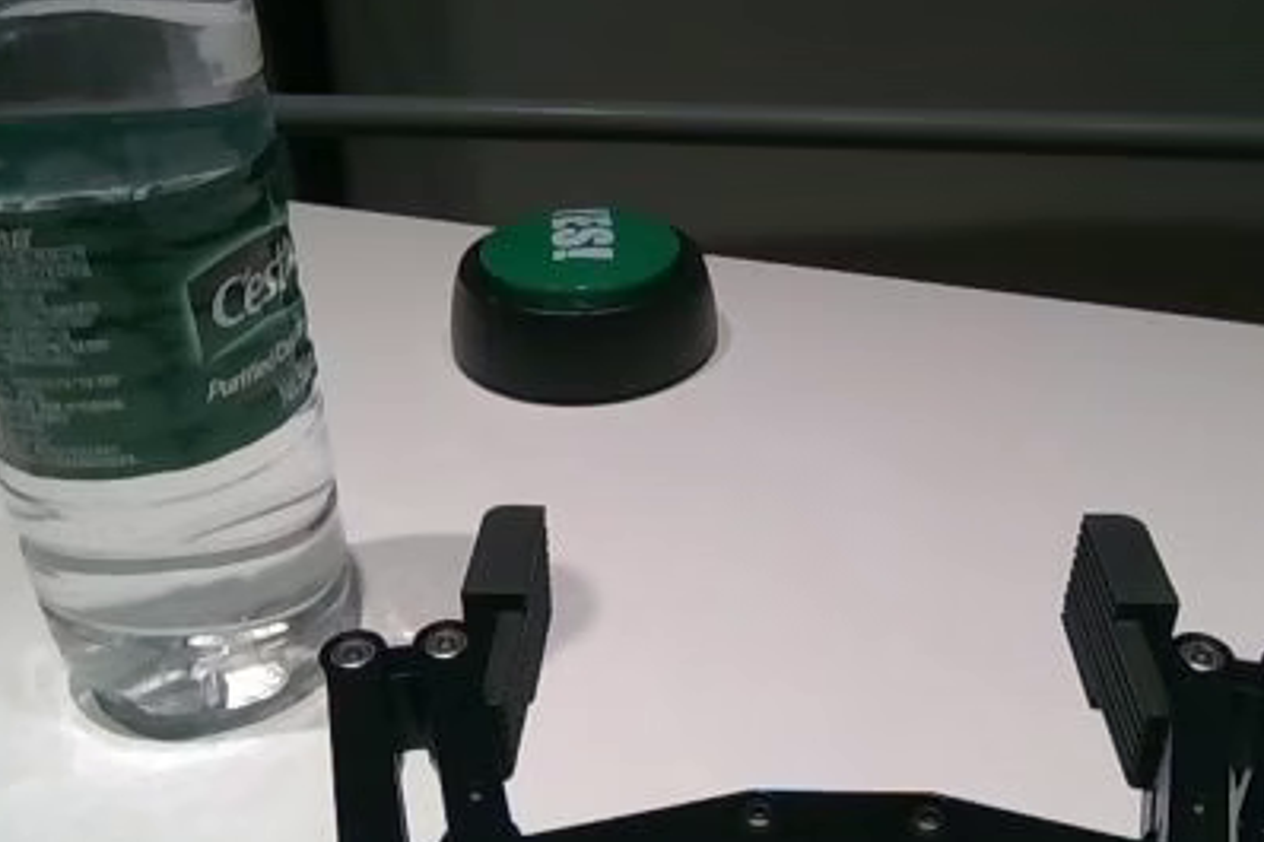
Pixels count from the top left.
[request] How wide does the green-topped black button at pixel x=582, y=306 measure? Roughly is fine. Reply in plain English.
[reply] For the green-topped black button at pixel x=582, y=306, the width is 0.08 metres.
